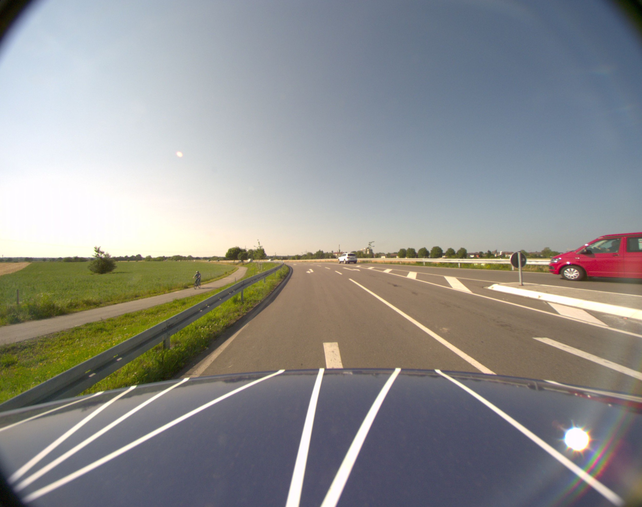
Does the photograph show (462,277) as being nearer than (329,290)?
No

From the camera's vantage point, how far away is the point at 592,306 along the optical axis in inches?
224

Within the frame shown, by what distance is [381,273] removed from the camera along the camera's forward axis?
17.2 meters

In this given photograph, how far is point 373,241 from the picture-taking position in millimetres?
44711

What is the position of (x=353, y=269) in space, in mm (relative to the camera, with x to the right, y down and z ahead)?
(3018, 1294, 22068)

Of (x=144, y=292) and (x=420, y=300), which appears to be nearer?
(x=420, y=300)

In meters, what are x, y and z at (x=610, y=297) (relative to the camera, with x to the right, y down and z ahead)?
(9.06, 1.30, 7.09)

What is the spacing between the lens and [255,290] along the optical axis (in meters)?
10.2

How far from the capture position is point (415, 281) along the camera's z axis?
1208cm

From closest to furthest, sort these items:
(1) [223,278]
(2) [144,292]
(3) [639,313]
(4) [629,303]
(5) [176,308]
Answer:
1. (3) [639,313]
2. (4) [629,303]
3. (5) [176,308]
4. (2) [144,292]
5. (1) [223,278]

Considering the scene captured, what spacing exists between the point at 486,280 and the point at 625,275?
4.33m

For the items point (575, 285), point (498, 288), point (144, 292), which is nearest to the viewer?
point (498, 288)

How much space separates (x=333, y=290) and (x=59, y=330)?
10110 millimetres

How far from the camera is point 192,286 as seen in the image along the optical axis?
976 inches

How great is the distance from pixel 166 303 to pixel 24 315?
519 centimetres

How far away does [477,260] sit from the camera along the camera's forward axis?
17421mm

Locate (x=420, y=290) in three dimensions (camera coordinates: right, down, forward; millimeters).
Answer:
(4121, 1452, 9424)

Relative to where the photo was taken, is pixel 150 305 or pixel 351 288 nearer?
pixel 351 288

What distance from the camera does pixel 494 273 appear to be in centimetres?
1458

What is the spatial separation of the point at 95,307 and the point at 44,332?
6241 mm

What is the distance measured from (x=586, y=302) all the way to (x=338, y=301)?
6.83 meters

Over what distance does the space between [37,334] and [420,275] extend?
17.6 metres

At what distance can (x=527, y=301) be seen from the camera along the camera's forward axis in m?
7.02
